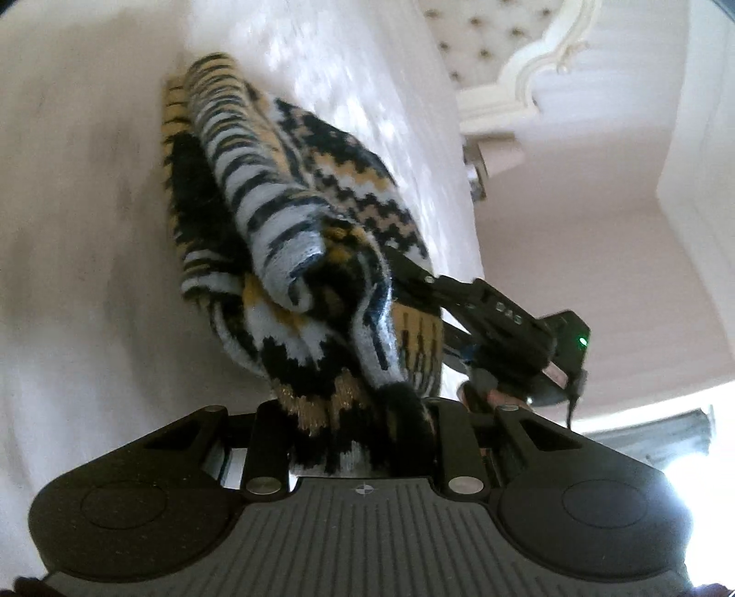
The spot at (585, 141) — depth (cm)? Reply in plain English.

Looking through the camera, the spot at (585, 141) is about 139.2 cm away.

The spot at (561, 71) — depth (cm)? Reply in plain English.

Looking through the camera, the spot at (561, 71) is about 101.9 cm away.

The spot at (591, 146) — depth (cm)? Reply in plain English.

Looking through the camera, the spot at (591, 146) is about 140.9 cm away.

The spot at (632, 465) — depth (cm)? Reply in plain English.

Looking through the camera, the spot at (632, 465) is about 5.2 cm away.

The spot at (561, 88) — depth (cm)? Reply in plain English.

Looking through the camera, the spot at (561, 88) is about 111.7 cm away.

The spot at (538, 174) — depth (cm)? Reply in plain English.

Looking through the camera, the spot at (538, 174) is about 166.5 cm away.

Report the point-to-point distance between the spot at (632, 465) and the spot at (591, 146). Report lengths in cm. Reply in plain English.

The distance from the spot at (632, 465) to the spot at (591, 146) is 202.2 cm.

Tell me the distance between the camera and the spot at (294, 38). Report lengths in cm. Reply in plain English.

The camera sees the spot at (294, 38) at a depth of 22.0 cm.

